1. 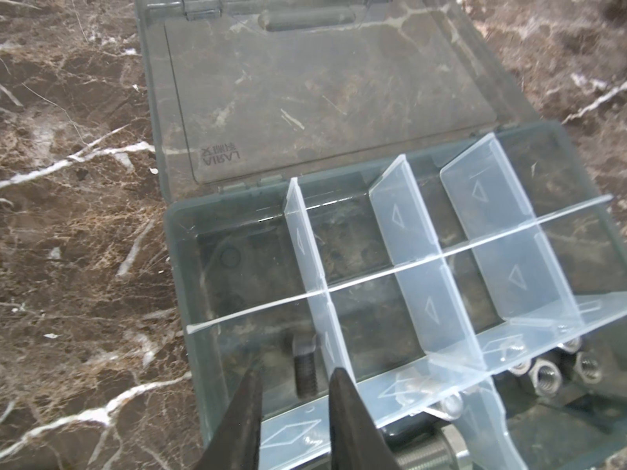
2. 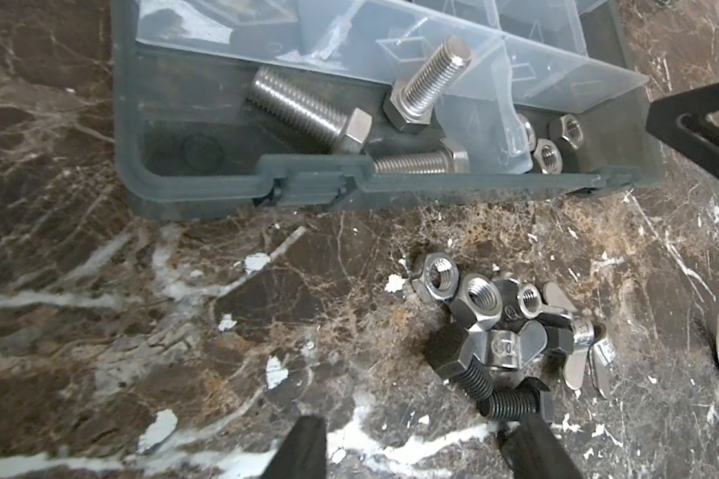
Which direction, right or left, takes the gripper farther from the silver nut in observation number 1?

left

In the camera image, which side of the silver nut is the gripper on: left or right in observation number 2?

left

